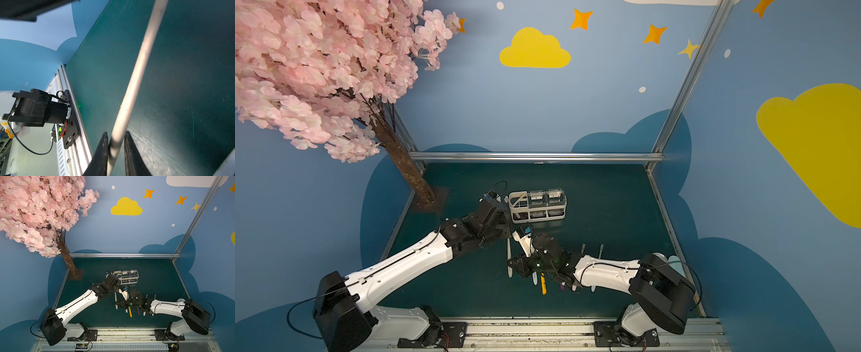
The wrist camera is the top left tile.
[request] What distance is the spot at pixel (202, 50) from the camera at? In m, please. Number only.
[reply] 0.176
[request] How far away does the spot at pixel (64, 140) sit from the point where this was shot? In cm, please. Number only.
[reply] 30.2
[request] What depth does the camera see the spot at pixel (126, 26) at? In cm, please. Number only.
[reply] 31.8
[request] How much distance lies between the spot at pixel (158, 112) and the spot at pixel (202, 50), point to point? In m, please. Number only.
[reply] 0.128
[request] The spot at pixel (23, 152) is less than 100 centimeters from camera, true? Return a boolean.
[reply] true
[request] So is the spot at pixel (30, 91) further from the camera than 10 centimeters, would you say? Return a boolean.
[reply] true
